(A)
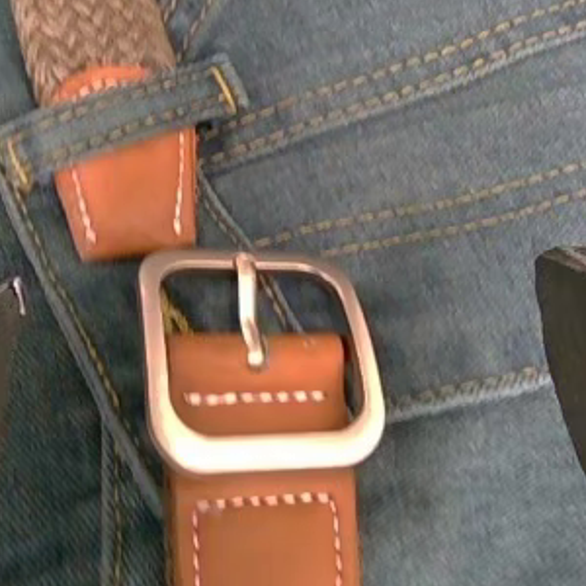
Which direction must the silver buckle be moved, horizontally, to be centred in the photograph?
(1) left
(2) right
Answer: 2
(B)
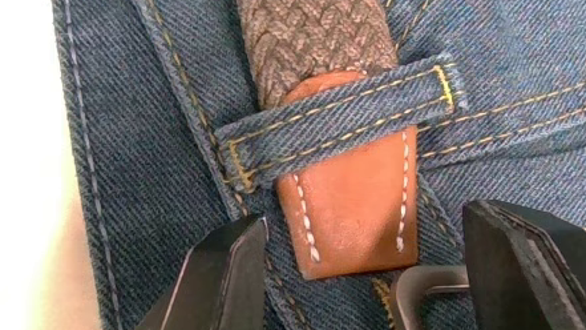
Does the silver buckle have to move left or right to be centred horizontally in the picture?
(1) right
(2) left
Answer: 2
